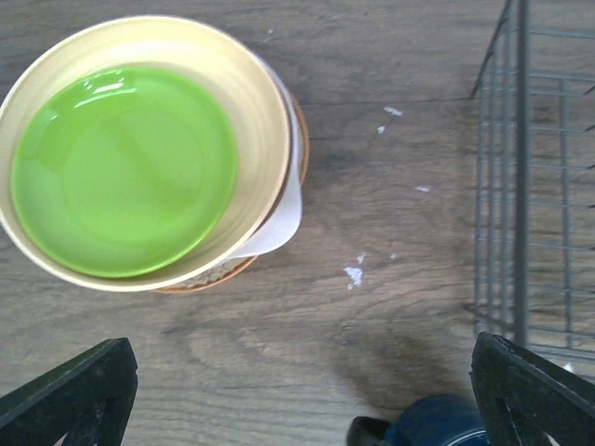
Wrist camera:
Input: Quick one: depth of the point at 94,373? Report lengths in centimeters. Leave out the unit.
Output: 7.7
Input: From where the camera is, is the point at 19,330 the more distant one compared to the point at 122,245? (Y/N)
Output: Y
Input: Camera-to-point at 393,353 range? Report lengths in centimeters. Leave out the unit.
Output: 26.4
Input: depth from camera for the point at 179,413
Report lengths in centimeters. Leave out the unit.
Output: 26.4
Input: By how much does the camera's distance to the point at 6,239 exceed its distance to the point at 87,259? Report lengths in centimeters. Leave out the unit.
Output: 6.6
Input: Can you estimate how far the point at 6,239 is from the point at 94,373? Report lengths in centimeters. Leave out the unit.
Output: 30.1
